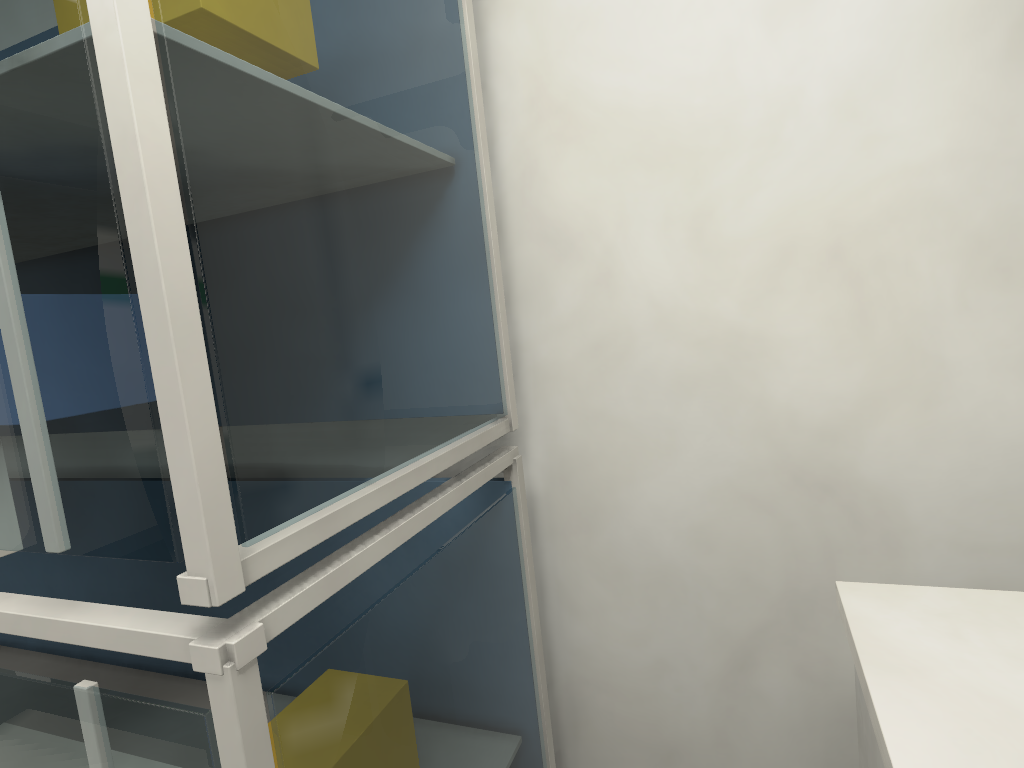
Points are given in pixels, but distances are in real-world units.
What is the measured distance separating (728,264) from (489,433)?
595mm

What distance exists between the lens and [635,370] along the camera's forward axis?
130.7cm

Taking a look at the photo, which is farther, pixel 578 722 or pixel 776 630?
pixel 578 722

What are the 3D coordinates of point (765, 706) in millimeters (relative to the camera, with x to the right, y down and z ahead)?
(559, 712, 1308)

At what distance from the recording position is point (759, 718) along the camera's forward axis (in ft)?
4.32

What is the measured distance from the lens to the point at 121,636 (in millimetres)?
638

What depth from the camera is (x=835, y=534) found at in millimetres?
1206

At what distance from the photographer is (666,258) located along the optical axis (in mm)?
1249

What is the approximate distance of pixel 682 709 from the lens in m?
1.38

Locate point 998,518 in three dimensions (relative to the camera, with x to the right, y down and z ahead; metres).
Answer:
(0.904, 0.250, 1.101)

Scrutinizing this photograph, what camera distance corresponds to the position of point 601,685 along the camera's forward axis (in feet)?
4.74

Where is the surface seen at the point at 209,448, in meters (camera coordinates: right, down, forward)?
(-0.290, 0.062, 0.567)

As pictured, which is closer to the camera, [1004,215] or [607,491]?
[1004,215]

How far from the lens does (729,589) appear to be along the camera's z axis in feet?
4.26

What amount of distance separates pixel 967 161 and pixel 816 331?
37.3 centimetres

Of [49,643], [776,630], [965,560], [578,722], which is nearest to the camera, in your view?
[965,560]

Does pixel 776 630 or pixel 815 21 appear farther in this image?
pixel 776 630

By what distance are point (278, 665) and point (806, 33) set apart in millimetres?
1942

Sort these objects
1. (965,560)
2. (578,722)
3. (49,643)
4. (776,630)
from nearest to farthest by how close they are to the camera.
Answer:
1. (965,560)
2. (776,630)
3. (578,722)
4. (49,643)

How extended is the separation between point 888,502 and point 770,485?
0.701 ft

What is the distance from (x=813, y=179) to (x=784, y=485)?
23.97 inches

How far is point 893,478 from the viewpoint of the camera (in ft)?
3.79

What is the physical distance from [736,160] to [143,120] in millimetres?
1031
